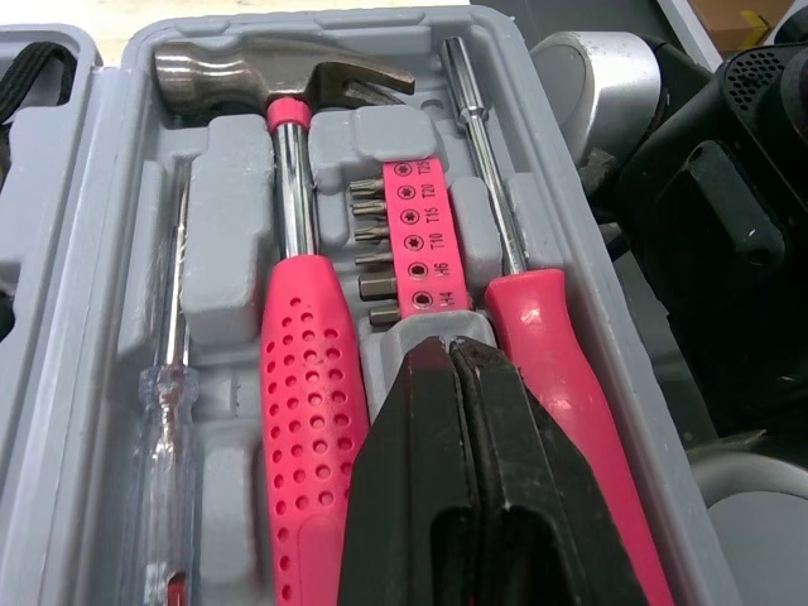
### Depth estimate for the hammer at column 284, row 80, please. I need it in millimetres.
About 140 millimetres.

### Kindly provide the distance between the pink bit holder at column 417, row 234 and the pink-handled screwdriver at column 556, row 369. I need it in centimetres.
Roughly 4.3 centimetres in a straight line.

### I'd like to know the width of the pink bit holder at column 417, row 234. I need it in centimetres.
Probably around 1.5 centimetres.

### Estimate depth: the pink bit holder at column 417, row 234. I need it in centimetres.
Estimated at 11.7 centimetres.

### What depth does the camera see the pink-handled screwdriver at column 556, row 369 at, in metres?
Somewhere near 0.104 metres.

